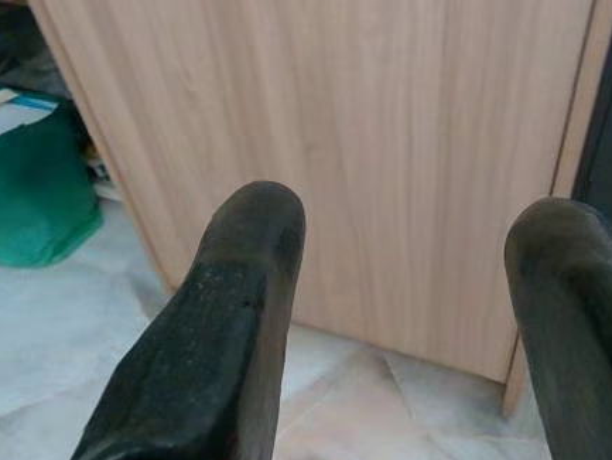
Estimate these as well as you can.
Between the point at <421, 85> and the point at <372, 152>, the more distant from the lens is the point at <372, 152>.
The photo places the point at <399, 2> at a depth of 0.455 metres.
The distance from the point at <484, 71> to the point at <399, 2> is 0.091 metres.
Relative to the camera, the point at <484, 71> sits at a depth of 0.465 metres.
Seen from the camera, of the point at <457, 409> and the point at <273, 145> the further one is the point at <457, 409>.
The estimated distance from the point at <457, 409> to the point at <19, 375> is 0.712 metres.
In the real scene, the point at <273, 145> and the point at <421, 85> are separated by 0.200 metres, point to point.
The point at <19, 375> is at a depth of 1.003 metres.
